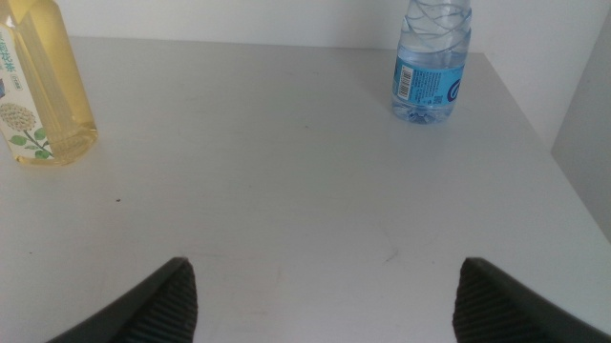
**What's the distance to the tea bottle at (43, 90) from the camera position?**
The tea bottle at (43, 90) sits about 34.5 centimeters away.

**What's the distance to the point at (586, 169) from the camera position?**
The point at (586, 169) sits about 58.5 centimeters away.

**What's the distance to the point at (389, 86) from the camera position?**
The point at (389, 86) sits about 52.1 centimeters away.

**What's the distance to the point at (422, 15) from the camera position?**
The point at (422, 15) sits about 39.7 centimeters away.

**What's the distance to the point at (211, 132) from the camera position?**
The point at (211, 132) sits about 42.9 centimeters away.

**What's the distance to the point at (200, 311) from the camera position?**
The point at (200, 311) sits about 26.6 centimeters away.

